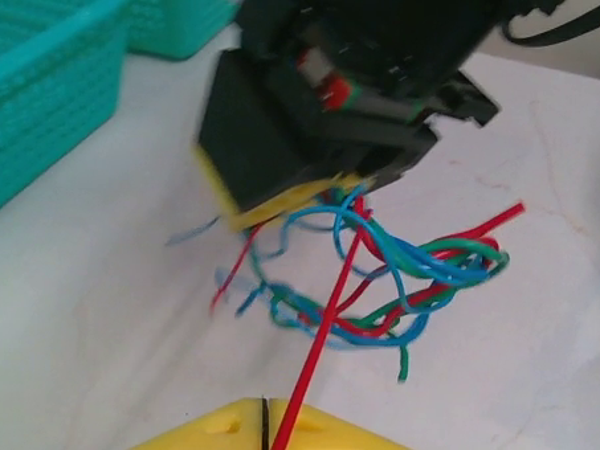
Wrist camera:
Compared with the surface at (285, 90), is the surface at (13, 388) closer to the camera? (Y/N)
N
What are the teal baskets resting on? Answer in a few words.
A white surface
Depth reading at the surface at (449, 399)?
about 257mm
Where along the depth axis is the table at (33, 354), counting from the camera?
about 256mm
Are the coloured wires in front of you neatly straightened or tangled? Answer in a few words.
Tangled together
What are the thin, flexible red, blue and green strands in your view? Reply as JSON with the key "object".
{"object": "wires"}
